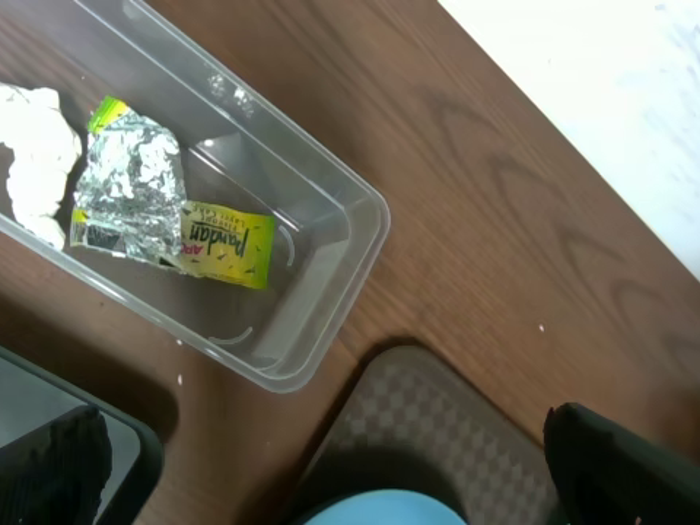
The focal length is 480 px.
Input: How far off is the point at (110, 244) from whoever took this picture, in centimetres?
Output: 28.6 centimetres
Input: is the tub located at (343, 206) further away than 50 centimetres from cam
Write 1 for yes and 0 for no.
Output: 0
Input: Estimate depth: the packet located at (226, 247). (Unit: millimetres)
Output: 326 millimetres
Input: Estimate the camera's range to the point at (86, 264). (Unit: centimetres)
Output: 28.9 centimetres
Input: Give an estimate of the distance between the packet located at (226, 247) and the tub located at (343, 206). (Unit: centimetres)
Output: 8.7 centimetres
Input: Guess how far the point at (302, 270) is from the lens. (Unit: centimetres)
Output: 35.5 centimetres
